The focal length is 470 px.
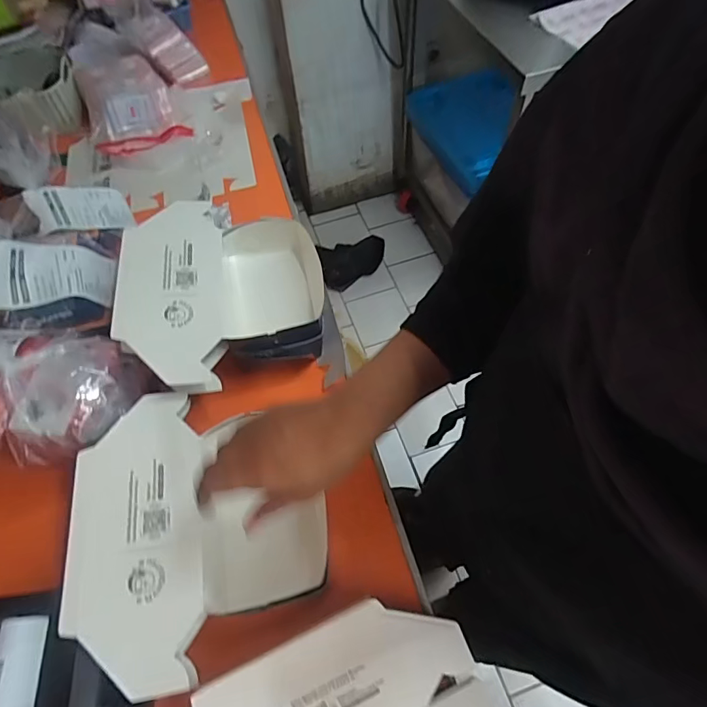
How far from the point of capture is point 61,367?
0.509m

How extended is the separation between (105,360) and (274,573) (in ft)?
0.977

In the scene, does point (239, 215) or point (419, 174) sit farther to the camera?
point (419, 174)

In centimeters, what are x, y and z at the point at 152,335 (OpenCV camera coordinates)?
(-22.7, -2.0, 52.8)

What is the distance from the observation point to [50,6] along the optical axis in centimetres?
109.6

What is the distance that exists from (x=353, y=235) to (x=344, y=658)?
64.40 inches

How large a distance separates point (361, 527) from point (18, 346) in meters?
0.428

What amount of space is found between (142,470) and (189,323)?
0.564 feet

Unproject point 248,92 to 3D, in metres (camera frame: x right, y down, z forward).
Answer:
(-0.214, -0.532, 0.953)

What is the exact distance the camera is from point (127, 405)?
514 millimetres

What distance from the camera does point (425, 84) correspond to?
1.499m

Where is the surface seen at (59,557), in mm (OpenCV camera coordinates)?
(-346, 240, 551)

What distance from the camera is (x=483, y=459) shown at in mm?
1205

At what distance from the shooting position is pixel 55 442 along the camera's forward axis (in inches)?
19.34

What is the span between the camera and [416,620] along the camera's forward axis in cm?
42.9

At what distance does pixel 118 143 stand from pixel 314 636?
2.829 feet

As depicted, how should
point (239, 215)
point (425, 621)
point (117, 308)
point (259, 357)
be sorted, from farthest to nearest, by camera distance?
point (239, 215) → point (259, 357) → point (117, 308) → point (425, 621)

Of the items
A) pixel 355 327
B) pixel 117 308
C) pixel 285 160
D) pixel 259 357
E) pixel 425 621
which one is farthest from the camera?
pixel 355 327

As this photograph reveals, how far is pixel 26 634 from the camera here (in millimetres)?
417

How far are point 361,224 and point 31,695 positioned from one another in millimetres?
1698

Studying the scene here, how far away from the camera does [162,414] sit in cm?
52.4

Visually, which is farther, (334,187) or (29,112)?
(334,187)

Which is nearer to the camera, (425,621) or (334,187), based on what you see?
(425,621)
